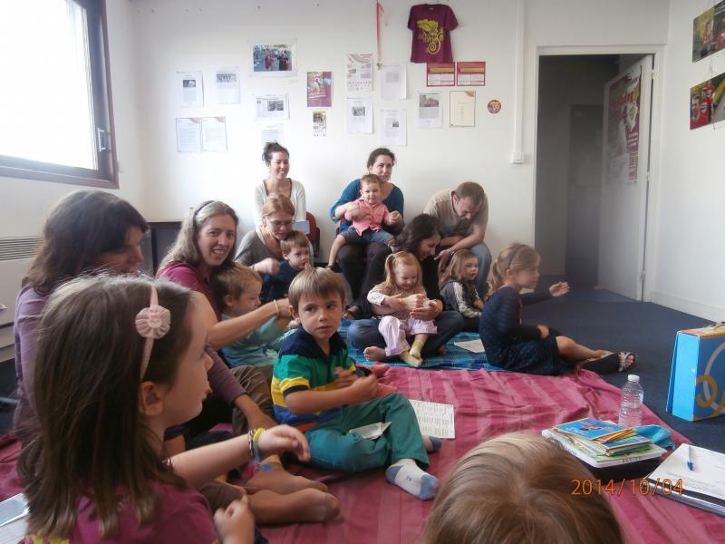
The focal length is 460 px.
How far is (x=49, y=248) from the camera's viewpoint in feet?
3.81

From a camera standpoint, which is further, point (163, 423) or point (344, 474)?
point (344, 474)

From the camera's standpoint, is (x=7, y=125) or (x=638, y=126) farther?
(x=638, y=126)

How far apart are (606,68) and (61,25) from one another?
5.71 m

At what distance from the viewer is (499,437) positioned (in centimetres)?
57

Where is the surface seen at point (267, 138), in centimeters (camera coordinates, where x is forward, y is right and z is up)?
(412, -84, 119)

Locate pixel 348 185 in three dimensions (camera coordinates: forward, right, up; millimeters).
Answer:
(3926, -119, 733)

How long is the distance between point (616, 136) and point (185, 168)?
13.9 ft

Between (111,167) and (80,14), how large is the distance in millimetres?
1146

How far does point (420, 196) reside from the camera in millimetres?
4156

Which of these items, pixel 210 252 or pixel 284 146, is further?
pixel 284 146

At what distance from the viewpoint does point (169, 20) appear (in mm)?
4066

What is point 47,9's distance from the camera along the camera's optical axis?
3193 millimetres

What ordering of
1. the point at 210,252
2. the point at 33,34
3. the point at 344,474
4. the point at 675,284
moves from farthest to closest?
the point at 675,284 > the point at 33,34 > the point at 210,252 > the point at 344,474

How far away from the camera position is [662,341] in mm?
2828

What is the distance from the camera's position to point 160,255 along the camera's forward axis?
12.9 ft

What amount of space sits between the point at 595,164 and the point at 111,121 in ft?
17.6

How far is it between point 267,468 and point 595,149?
590 centimetres

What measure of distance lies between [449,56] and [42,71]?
3063 millimetres

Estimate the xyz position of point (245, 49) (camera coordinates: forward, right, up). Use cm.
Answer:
(405, -103, 195)

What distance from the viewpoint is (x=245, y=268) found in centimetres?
185

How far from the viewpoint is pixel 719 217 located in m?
3.31

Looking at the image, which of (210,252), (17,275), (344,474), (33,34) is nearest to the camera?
(344,474)
